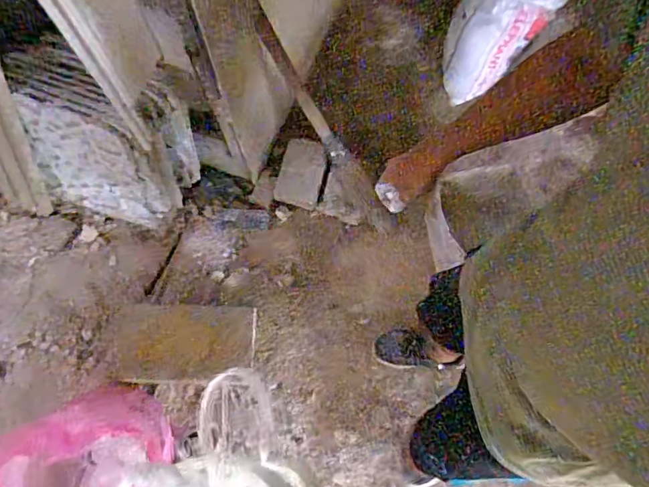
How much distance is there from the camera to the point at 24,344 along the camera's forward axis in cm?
144.4

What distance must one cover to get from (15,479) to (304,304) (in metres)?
0.819

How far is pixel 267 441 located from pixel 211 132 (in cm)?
87.6

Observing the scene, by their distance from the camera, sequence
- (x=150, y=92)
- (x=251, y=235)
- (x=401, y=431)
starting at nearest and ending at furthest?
(x=150, y=92) → (x=401, y=431) → (x=251, y=235)

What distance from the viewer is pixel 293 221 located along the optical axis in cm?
159.1

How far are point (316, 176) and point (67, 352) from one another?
36.64 inches

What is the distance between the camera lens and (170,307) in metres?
1.476

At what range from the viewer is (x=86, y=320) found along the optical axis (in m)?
1.486

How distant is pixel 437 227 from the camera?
4.855 feet

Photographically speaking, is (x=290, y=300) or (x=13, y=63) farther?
(x=290, y=300)

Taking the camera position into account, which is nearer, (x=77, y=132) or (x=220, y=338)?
(x=77, y=132)

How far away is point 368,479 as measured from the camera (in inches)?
53.53

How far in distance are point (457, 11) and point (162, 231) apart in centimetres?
120.6

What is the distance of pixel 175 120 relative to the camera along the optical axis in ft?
4.191

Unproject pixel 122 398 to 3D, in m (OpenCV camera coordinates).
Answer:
(-0.536, 0.410, 1.310)

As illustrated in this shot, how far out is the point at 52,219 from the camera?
1538 mm

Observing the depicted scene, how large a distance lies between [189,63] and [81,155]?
0.396 meters

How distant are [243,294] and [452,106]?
99.2 centimetres

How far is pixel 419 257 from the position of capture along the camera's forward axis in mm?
1518

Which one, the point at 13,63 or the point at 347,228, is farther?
the point at 347,228

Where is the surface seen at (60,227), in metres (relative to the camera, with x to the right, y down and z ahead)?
(-0.819, -0.051, 1.536)

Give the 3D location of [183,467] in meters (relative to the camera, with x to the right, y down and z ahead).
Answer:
(-0.205, 0.325, 0.720)

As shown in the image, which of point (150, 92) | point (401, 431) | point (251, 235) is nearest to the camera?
point (150, 92)
